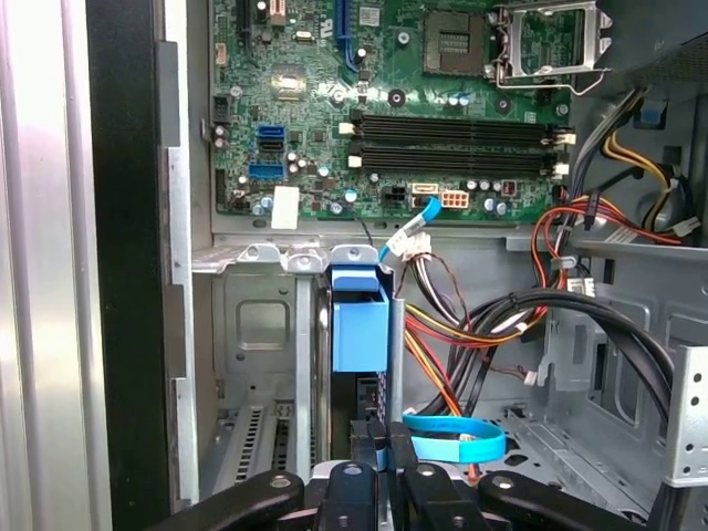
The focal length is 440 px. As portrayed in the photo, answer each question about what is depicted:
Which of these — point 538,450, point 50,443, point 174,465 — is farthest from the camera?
point 50,443

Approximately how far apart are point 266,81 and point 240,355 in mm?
191

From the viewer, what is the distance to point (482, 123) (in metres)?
0.298

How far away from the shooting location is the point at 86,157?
11.58 inches

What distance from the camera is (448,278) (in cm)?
32.6

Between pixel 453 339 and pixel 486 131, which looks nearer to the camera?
pixel 453 339

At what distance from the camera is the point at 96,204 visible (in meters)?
0.134

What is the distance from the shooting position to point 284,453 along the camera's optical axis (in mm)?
248

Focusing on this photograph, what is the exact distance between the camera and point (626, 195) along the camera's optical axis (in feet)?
1.094

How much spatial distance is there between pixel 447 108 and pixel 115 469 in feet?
0.908

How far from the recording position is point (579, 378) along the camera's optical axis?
0.288m

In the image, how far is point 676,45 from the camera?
0.233 metres

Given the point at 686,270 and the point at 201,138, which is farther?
the point at 201,138

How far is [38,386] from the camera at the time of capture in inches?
12.14

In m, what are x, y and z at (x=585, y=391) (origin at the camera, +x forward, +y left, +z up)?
(0.293, -0.157, -0.081)

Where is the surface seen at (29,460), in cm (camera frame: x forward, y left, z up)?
(31.4, 23.6, -13.7)

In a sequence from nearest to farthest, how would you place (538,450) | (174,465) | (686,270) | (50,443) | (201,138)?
1. (174,465)
2. (686,270)
3. (201,138)
4. (538,450)
5. (50,443)

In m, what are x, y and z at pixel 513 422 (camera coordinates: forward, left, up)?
(0.330, -0.121, -0.114)

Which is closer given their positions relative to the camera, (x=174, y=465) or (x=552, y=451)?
(x=174, y=465)

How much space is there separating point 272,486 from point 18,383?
0.302m

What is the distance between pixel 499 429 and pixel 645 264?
0.134 metres

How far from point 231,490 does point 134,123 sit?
10.8 centimetres

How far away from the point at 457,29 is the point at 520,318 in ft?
0.654
